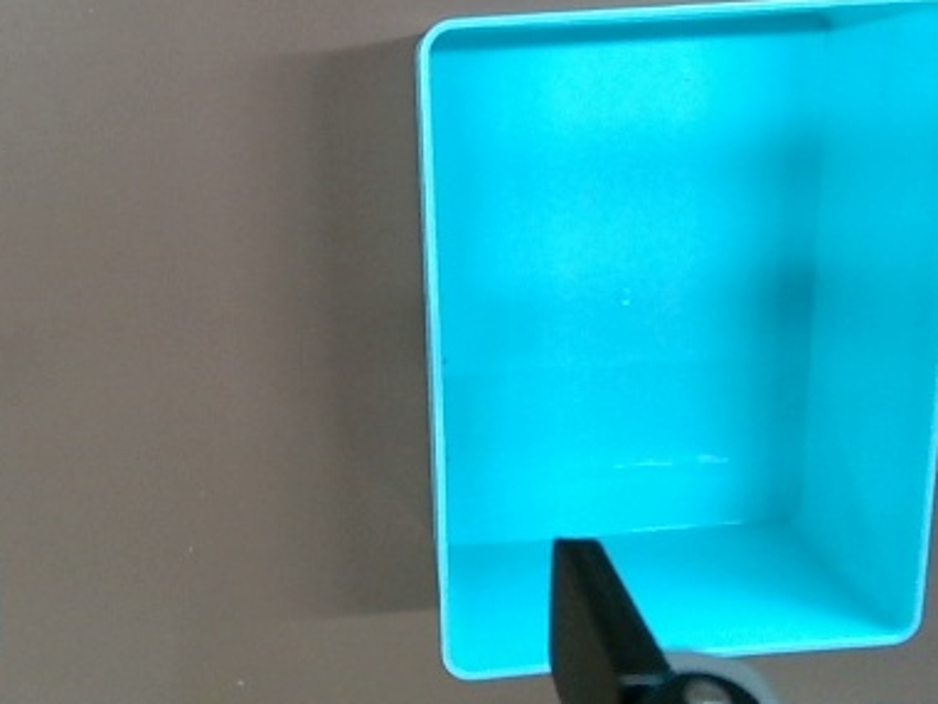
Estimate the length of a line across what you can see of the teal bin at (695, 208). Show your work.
True size ≈ 32.7 cm
Edge pixels: (695, 7), (721, 654)
Size in the image = sqrt((721 - 695)^2 + (654 - 7)^2) = 648 px
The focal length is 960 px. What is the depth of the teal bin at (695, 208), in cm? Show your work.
Distance = focal length * true size / size in the image = 960 * 32.7 / 648 = 48.4 cm
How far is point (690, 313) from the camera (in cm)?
53.4
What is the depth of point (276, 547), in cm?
55.3
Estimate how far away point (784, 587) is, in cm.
51.2
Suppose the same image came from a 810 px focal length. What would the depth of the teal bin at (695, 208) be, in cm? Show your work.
Distance = focal length * true size / size in the image = 810 * 32.7 / 648 = 40.9 cm
